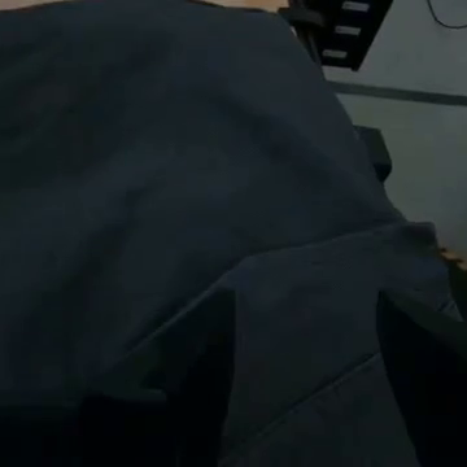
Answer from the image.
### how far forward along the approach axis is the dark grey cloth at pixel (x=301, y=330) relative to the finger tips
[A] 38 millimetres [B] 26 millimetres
A

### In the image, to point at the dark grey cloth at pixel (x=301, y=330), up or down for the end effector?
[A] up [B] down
B

